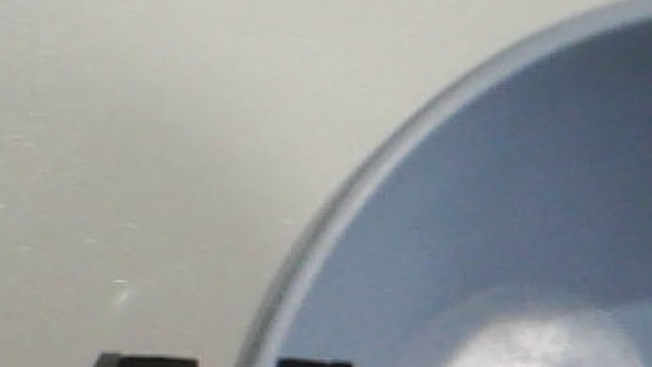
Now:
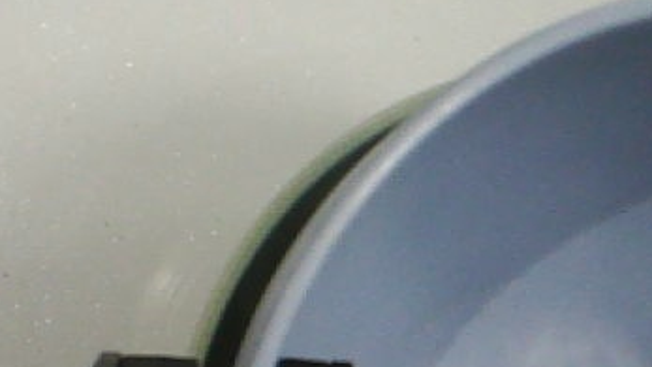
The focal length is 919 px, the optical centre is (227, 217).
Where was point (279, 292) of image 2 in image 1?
moved
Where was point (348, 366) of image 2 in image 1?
on the gripper
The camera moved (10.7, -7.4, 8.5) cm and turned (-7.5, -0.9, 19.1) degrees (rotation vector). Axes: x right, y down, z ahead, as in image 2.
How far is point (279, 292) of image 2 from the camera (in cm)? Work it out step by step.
Match in image 1: it moved, so can't triangulate
Depth ≈ 11.0 cm
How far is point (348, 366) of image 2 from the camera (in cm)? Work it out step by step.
Match in image 1: it moves with the camera, so can't triangulate
Depth ≈ 11.5 cm
